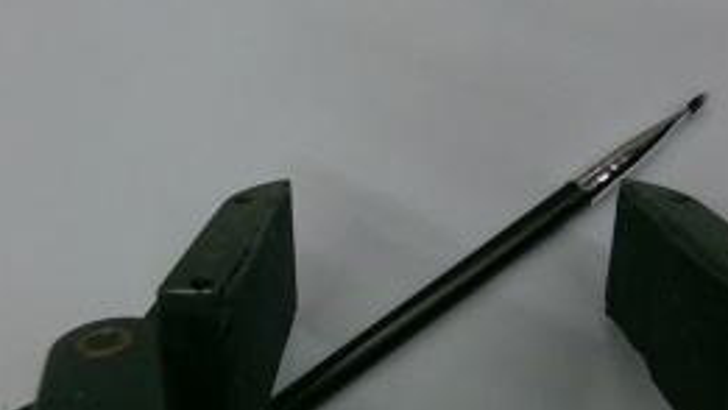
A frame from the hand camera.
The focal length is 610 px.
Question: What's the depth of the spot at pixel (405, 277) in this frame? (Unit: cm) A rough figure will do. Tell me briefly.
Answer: Around 11 centimetres.

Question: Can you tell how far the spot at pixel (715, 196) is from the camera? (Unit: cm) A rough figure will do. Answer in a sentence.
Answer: That's 12 centimetres.

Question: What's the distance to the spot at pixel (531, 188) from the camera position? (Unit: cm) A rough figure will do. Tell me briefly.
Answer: Maybe 12 centimetres.

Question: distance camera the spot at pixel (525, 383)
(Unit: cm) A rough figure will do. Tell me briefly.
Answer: 10 centimetres.

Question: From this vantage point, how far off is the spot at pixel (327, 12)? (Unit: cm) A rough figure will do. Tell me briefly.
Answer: Estimated at 14 centimetres.

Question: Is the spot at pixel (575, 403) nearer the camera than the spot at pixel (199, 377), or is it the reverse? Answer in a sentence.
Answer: The spot at pixel (199, 377) is closer.

